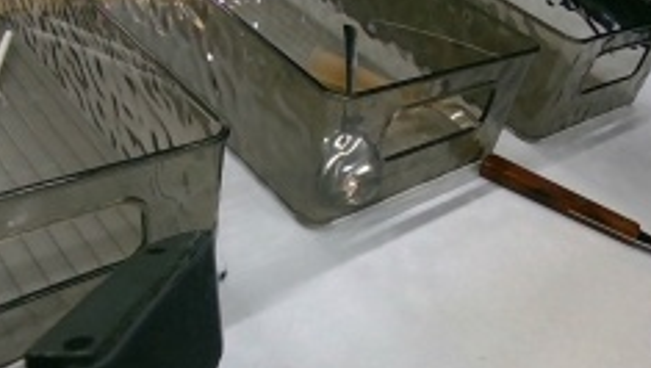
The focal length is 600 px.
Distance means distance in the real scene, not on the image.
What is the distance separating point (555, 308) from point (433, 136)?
116 mm

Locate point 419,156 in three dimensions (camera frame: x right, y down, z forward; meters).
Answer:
(0.051, -0.014, 0.317)

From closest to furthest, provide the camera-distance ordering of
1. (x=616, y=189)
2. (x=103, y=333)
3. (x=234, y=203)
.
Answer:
(x=103, y=333)
(x=234, y=203)
(x=616, y=189)

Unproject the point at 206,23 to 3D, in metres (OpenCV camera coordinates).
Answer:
(-0.058, -0.080, 0.316)

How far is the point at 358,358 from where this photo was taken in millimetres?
243

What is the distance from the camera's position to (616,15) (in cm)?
47.2

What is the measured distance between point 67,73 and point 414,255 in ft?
0.68

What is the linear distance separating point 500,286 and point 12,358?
206 mm

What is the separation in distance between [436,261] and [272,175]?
93mm

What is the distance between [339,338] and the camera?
0.25 m

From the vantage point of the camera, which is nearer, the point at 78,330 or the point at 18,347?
the point at 78,330

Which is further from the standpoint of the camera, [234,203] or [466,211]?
[466,211]

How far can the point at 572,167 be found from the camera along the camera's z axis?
383 millimetres

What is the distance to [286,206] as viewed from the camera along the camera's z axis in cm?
30.9

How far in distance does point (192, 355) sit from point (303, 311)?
0.17 meters

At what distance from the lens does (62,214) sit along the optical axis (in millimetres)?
193

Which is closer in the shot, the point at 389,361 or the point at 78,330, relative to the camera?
the point at 78,330

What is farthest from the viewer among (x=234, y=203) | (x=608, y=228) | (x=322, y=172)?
(x=608, y=228)

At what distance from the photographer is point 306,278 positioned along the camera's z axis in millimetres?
273

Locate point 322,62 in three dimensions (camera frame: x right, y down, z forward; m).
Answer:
(0.000, -0.084, 0.424)

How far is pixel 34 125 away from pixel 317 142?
153 millimetres

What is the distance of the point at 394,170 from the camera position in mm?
310

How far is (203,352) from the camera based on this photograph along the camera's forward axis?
93 mm
